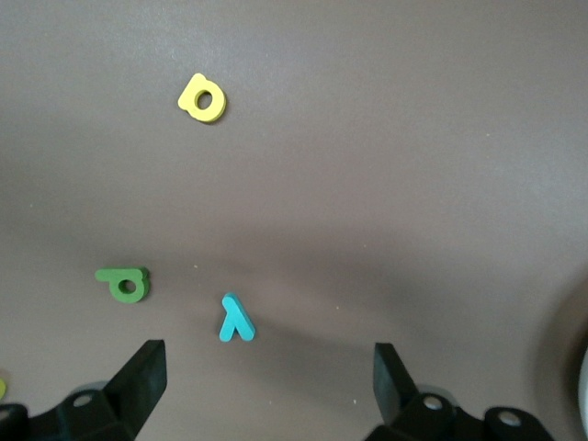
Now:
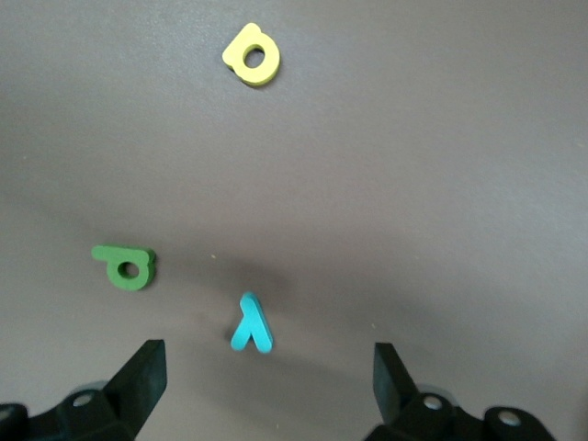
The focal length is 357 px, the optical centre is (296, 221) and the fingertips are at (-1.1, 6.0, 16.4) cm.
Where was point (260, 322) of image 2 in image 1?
[241, 317]
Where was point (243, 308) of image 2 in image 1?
[226, 306]
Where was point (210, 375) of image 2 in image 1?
[206, 365]
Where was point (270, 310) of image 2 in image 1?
[250, 306]
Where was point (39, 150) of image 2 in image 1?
[41, 197]
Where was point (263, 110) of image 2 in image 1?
[219, 141]
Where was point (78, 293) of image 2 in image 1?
[88, 310]
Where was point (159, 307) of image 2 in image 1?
[156, 313]
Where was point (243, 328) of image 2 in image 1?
[228, 323]
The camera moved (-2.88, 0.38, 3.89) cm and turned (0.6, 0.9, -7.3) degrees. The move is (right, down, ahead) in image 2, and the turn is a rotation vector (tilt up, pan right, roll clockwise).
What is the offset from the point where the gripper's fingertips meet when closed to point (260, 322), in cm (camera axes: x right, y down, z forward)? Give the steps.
Same point in image 1: (241, 317)
Lens distortion: small
Without the rotation = (241, 317) rotated by (-0.6, -0.9, 7.3) degrees = (223, 313)
Parallax in x = 223 - 260 = -37 px
Pixels from centre = 223 - 296 = -73 px
Depth = (focal length * move right - pixels from centre * move ahead) / parallax = (357 * (-2.88) - (-73) * 3.89) / (-37) = (-1028.16 - (-283.97)) / (-37) = -744.19 / (-37) = 20.1 cm
Right of the camera = (x - centre x) * depth / focal length = (260 - 296) * 20.1 / 357 = -2.0 cm
Down from the camera = (y - centre y) * depth / focal length = (322 - 221) * 20.1 / 357 = 5.7 cm
From the fingertips = (right, down, depth) - fingertips = (-2.0, 5.7, 20.1) - (-1.1, 6.0, 16.4) = (-0.9, -0.3, 3.7) cm
Would closing now pinch that exact spot? no
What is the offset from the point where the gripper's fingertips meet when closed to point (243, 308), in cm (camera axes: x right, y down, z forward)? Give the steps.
Same point in image 1: (226, 306)
Lens distortion: small
Without the rotation = (226, 306) rotated by (-0.6, -0.9, 7.3) degrees = (209, 300)
Parallax in x = 209 - 243 = -34 px
Pixels from centre = 209 - 296 = -87 px
Depth = (focal length * move right - pixels from centre * move ahead) / parallax = (357 * (-2.88) - (-87) * 3.89) / (-34) = (-1028.16 - (-338.43)) / (-34) = -689.73 / (-34) = 20.3 cm
Right of the camera = (x - centre x) * depth / focal length = (243 - 296) * 20.3 / 357 = -3.0 cm
Down from the camera = (y - centre y) * depth / focal length = (308 - 221) * 20.3 / 357 = 4.9 cm
From the fingertips = (right, down, depth) - fingertips = (-3.0, 4.9, 20.3) - (-1.1, 6.0, 16.4) = (-1.9, -1.1, 3.9) cm
Would closing now pinch that exact spot? no
